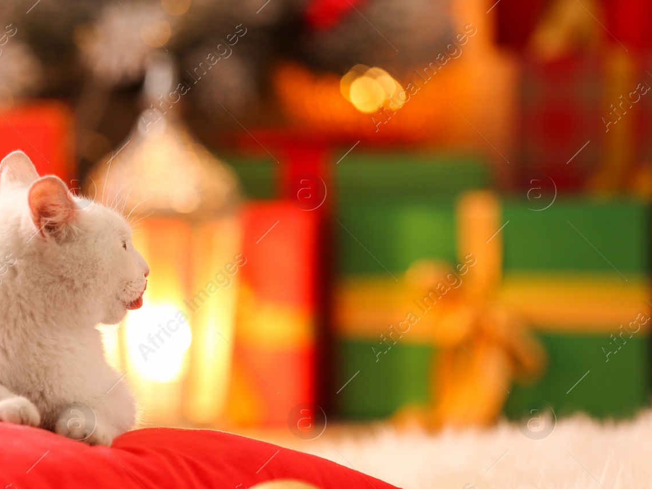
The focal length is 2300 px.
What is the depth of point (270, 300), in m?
3.091
